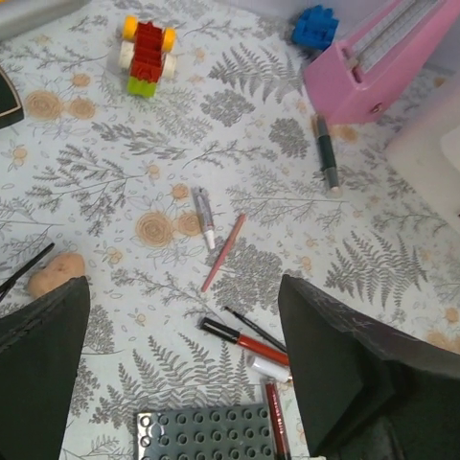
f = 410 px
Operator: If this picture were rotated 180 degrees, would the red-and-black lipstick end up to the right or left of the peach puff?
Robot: Left.
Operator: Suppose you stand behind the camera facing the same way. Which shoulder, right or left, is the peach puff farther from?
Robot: Right.
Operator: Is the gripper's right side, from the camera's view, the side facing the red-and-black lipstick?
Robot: Yes.
